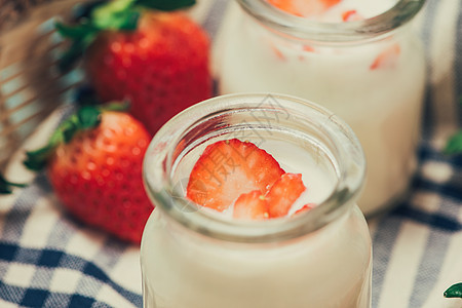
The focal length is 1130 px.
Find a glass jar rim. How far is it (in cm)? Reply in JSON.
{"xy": [237, 227], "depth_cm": 24.2}
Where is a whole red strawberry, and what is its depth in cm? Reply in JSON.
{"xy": [100, 170], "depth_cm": 33.1}
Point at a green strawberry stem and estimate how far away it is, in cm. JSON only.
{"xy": [69, 131], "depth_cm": 33.5}
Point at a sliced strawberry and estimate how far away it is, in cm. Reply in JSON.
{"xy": [230, 174], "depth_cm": 26.6}
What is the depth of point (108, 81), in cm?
36.8
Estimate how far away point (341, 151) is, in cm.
25.8
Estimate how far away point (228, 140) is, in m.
0.273
